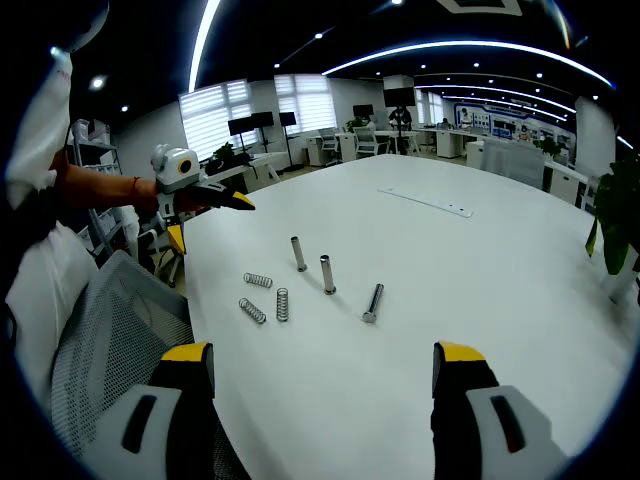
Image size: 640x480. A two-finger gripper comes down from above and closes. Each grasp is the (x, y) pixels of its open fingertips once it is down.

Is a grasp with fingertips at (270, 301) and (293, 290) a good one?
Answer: Yes

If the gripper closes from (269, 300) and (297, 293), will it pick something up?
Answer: Yes

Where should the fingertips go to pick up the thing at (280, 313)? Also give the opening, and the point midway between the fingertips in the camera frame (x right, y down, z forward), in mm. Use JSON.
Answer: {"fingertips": [[267, 304], [298, 300]], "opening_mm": 46, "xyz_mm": [-58, 78, 288]}

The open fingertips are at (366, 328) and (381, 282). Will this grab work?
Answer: Yes

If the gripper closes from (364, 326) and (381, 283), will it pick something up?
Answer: Yes

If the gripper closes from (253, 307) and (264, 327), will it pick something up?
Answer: No

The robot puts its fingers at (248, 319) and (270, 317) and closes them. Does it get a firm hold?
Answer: No

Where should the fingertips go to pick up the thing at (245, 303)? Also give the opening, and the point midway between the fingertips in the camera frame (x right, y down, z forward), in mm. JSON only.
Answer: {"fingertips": [[237, 321], [264, 299]], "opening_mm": 53, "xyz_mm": [-104, 91, 281]}

